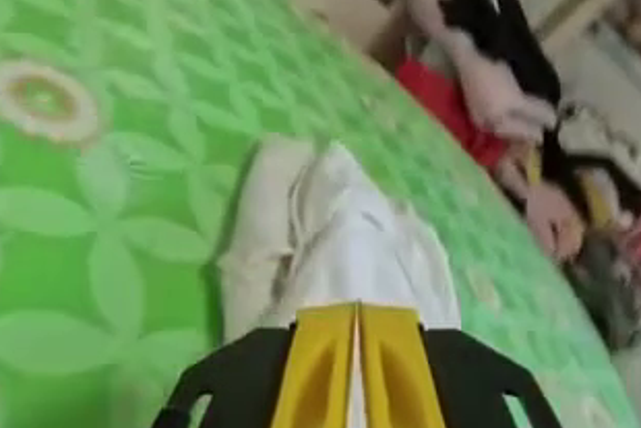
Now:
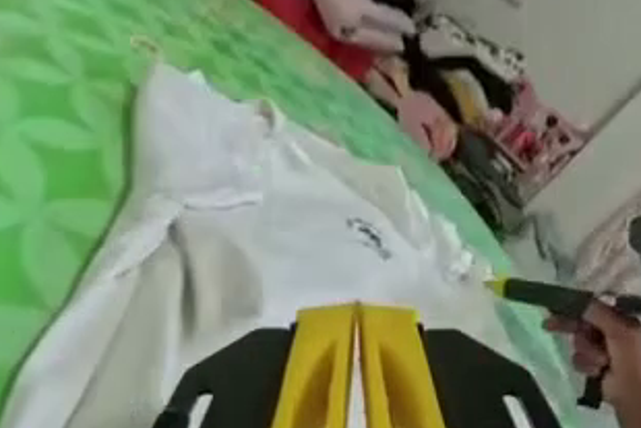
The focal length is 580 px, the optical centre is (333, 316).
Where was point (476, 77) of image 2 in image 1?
[612, 179]
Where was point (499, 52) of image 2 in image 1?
[638, 155]
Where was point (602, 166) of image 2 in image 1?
out of view
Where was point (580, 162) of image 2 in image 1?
out of view
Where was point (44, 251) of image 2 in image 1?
out of view
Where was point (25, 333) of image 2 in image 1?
out of view
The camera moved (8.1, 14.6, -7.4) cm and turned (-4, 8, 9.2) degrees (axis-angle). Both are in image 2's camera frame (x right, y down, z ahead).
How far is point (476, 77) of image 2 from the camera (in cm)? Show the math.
In image 1: (612, 179)
Lens distortion: too large to triangulate
Estimated depth ≈ 203.9 cm
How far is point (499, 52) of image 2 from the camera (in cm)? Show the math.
In image 1: (638, 155)
Lens distortion: too large to triangulate
Estimated depth ≈ 202.5 cm
